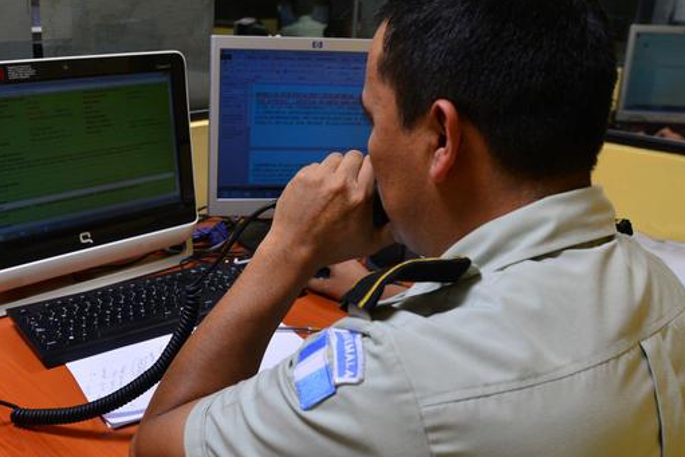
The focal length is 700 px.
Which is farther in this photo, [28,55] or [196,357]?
[28,55]

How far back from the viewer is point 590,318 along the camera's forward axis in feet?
2.17

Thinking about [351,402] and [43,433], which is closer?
[351,402]

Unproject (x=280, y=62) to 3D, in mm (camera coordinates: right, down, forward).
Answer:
(-133, -346, 1492)

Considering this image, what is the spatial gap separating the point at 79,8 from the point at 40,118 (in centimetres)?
42

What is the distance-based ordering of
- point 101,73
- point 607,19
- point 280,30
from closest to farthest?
point 607,19 → point 101,73 → point 280,30

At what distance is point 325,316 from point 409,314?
0.65m

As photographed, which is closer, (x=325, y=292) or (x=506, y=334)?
(x=506, y=334)

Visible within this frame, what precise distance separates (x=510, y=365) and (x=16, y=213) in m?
0.92

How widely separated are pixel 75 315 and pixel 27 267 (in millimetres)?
149

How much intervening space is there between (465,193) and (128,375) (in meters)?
0.57

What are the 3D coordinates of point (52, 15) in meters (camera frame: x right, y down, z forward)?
(-0.62, -0.46, 1.45)

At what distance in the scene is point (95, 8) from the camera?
4.98ft

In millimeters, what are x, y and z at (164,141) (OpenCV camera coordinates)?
(-357, -174, 1383)

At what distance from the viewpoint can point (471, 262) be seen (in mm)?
735

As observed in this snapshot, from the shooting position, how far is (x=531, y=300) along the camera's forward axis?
2.17 ft

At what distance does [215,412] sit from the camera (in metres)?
0.69

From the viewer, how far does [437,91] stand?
2.45ft

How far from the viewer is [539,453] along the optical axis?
58cm

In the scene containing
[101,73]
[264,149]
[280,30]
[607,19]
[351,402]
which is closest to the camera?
[351,402]

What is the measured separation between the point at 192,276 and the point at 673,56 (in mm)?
2423

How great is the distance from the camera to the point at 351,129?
1594 mm

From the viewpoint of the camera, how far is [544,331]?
2.10 feet
